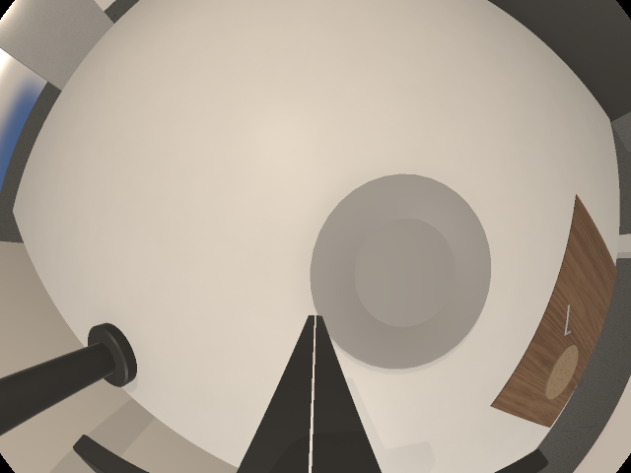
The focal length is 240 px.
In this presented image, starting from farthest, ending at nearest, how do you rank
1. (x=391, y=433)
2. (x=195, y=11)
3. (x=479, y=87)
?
(x=195, y=11) > (x=479, y=87) > (x=391, y=433)

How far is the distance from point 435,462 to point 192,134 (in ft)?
1.79

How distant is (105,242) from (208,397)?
240mm

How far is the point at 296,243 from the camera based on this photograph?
22.6 cm

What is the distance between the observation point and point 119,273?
0.749 ft

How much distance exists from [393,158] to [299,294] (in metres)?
0.17

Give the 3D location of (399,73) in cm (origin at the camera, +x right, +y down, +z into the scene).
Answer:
(10.7, -20.7, 23.9)

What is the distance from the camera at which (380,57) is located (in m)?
0.24

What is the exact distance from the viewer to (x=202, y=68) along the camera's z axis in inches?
9.76

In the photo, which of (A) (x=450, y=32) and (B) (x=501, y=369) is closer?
(B) (x=501, y=369)

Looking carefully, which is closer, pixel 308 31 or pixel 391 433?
pixel 391 433

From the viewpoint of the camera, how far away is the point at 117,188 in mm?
237

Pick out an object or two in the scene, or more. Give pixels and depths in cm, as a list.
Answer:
- plate (400, 271): 21.8 cm
- hex key (567, 318): 20.2 cm

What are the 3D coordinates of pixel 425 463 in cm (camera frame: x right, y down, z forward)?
(15.4, 31.8, 19.8)

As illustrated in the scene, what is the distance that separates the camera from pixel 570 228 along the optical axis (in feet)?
0.71

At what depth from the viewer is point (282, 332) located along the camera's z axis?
0.721 ft

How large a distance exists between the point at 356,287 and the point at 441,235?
0.10m

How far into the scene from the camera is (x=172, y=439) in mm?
257
